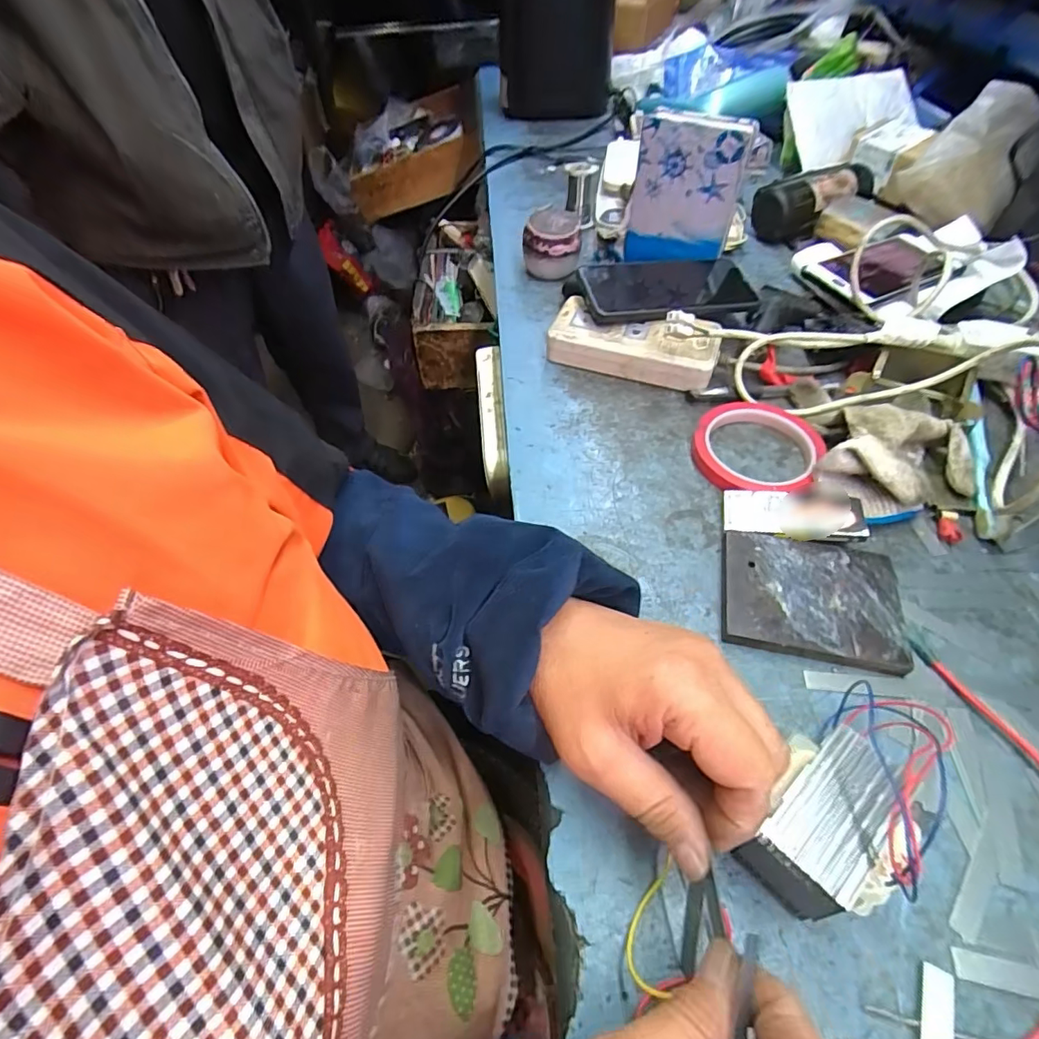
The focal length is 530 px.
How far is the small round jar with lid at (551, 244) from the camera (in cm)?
58.1
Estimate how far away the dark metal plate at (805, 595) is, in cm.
33.9
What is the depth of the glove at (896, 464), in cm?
38.8
